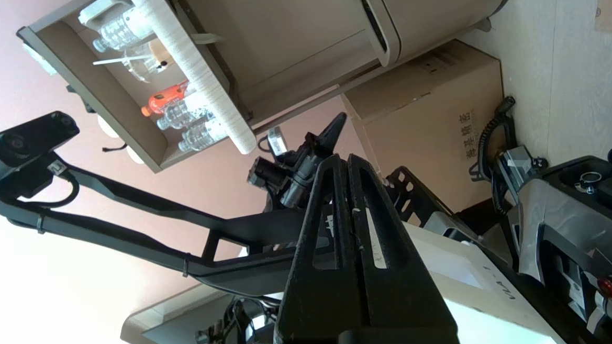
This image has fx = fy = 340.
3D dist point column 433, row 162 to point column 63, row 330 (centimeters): 170.0
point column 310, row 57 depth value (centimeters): 110.4
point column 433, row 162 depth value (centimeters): 101.2
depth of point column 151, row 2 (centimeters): 63.9
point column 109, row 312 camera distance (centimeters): 151.0
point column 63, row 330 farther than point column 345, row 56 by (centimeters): 44.4
